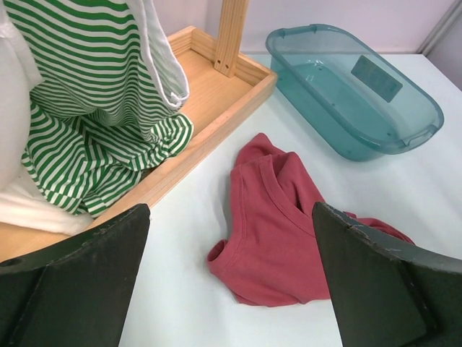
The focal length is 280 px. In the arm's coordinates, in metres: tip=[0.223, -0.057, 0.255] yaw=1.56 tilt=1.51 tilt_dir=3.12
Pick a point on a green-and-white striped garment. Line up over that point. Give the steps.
Green-and-white striped garment: at (76, 113)
Spot straight below the gripper: (200, 306)
Error right in the image ≈ -0.158 m
Error up in the image ≈ 0.163 m
Image right, in the arm's axes = (cos(yaw), sin(yaw)) = (cos(1.56), sin(1.56)) = (0.011, 1.000)
Image up, in the arm's axes = (-sin(yaw), cos(yaw)) = (-1.000, 0.011)
Move = error right × image right + error up × image up = -0.158 × (0.011, 1.000) + 0.163 × (-1.000, 0.011) = (-0.165, -0.156) m
Target = tip + move = (0.223, -0.057) + (-0.165, -0.156) = (0.058, -0.213) m
Distance to move = √((-0.165)² + (-0.156)²) = 0.227 m
Already lined up (within 0.02 m)? 0.227 ≥ 0.02, so no
